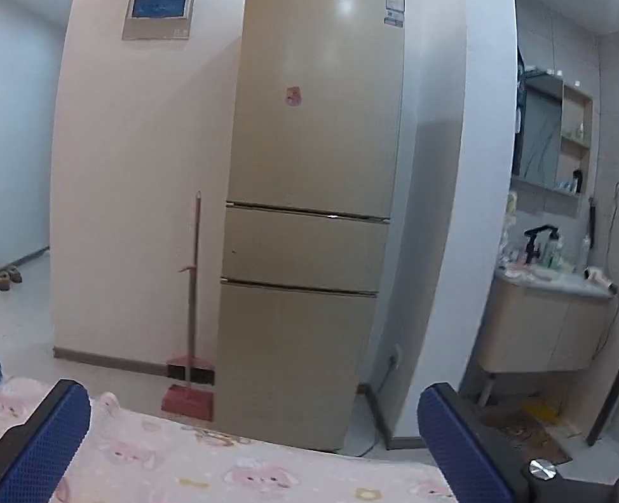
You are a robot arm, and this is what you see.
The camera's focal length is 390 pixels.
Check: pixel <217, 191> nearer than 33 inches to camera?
nope
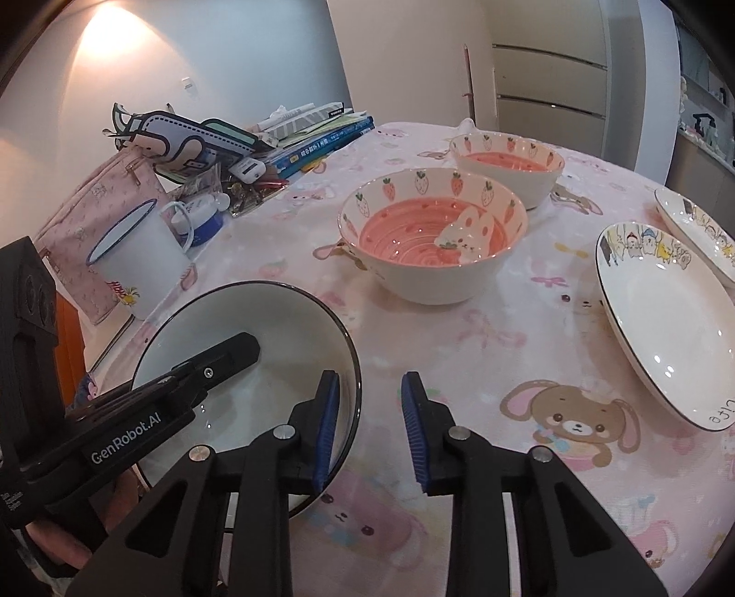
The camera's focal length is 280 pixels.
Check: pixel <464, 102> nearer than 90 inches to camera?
yep
